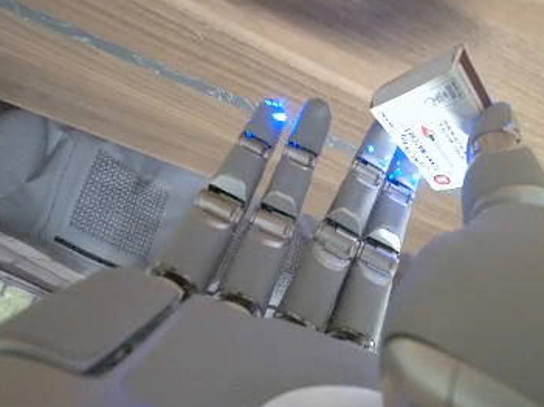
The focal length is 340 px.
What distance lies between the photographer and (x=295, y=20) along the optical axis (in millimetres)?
200

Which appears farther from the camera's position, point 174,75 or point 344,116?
point 174,75

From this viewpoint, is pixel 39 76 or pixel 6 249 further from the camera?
pixel 6 249

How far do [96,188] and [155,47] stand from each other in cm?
30.5

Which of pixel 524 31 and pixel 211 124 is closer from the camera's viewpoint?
pixel 524 31

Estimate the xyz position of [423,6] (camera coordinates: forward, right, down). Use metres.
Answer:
(0.161, 0.072, -0.084)

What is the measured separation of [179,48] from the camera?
26.3 centimetres

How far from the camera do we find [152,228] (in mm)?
529

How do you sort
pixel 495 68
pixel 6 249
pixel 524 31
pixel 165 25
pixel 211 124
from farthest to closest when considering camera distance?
1. pixel 6 249
2. pixel 211 124
3. pixel 165 25
4. pixel 495 68
5. pixel 524 31

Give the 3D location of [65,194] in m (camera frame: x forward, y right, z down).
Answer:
(0.512, -0.272, -0.008)

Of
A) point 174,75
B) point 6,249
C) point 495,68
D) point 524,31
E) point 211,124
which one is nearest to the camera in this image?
point 524,31

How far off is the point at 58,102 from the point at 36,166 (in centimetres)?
11.6

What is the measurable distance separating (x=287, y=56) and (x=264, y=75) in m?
0.031

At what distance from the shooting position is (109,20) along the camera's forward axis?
0.861 feet

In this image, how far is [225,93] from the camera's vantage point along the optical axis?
295 millimetres

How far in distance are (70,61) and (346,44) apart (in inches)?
10.15

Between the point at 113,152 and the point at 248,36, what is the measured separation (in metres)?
0.373

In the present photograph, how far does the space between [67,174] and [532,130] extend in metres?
0.536

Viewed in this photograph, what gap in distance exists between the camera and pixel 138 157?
0.542m

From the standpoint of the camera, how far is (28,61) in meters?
0.371

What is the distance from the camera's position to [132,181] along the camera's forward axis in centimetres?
53.9

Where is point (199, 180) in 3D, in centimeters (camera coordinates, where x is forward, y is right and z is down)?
(55.2, -10.6, -3.0)

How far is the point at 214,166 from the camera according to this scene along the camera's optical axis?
477 mm
